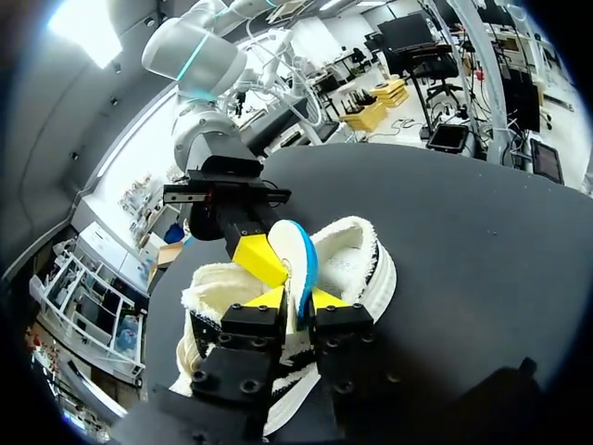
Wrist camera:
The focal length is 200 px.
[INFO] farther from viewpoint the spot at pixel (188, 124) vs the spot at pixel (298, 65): The spot at pixel (298, 65)
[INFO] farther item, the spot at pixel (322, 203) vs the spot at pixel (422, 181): The spot at pixel (322, 203)
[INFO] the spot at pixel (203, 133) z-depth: 20 cm
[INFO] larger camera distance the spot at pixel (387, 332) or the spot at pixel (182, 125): The spot at pixel (182, 125)
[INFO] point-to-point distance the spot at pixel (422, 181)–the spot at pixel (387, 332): 16 cm
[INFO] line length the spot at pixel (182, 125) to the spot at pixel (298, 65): 155 cm
